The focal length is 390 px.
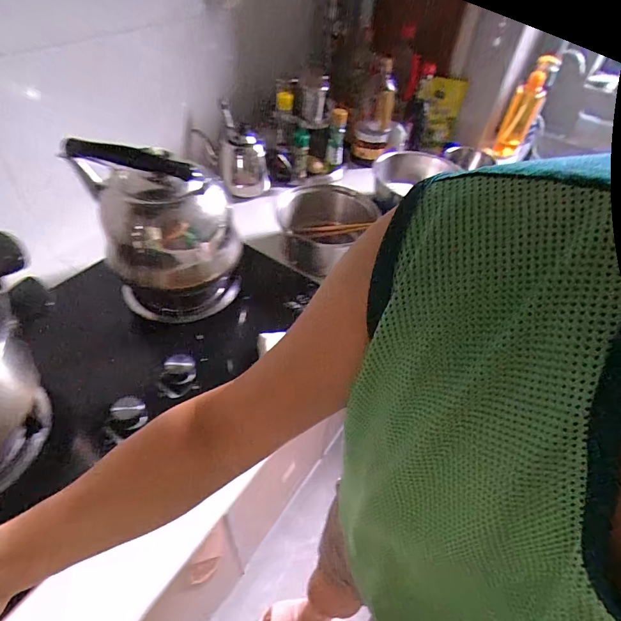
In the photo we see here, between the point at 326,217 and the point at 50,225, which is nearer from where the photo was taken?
the point at 50,225

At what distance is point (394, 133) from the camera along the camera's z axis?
3.801 feet

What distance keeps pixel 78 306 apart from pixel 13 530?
0.40m

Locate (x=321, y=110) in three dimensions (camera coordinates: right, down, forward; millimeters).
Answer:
(30, -538, 1056)

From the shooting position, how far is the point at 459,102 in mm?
1275

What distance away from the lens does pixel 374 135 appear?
3.699 ft

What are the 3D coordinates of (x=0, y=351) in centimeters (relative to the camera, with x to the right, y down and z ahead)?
(-37.2, 4.9, 47.1)

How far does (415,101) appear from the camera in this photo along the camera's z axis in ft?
3.71

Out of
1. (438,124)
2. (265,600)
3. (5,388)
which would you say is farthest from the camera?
(438,124)

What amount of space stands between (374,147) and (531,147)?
1.990 feet

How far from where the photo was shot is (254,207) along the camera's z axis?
39.97 inches

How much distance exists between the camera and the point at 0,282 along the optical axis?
0.44 metres

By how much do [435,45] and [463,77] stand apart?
20.2 centimetres

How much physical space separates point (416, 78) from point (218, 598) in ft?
5.00

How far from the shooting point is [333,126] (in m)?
1.06

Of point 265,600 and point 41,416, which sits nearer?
point 41,416

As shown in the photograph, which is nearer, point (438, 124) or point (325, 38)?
point (325, 38)

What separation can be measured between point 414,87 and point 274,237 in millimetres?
625

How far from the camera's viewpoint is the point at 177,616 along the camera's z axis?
1.01 metres

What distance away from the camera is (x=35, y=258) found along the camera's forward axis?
767mm

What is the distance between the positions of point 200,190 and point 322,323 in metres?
0.41

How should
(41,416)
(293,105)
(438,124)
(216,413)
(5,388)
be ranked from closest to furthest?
(216,413) → (5,388) → (41,416) → (293,105) → (438,124)

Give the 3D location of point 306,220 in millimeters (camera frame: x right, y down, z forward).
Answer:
(-9, -201, 874)
